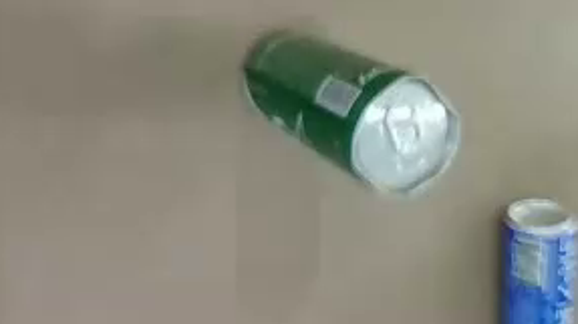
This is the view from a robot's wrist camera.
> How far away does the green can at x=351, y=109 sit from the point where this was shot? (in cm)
The green can at x=351, y=109 sits about 29.5 cm away.
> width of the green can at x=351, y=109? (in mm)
Just about 47 mm.
